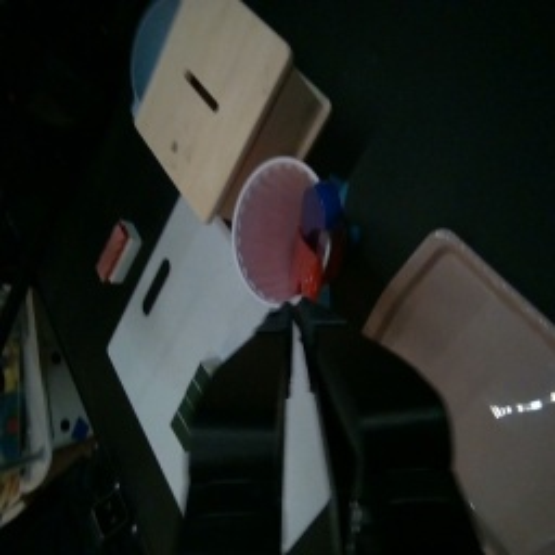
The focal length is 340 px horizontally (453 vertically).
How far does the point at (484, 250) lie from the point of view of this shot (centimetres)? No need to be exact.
30 cm
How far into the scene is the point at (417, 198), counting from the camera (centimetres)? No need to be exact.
33 cm
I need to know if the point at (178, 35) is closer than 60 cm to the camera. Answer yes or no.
Yes
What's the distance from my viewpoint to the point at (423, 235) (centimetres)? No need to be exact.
33 cm
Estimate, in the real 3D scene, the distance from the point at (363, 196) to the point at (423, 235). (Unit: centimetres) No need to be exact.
7 cm
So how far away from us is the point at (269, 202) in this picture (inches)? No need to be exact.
13 in
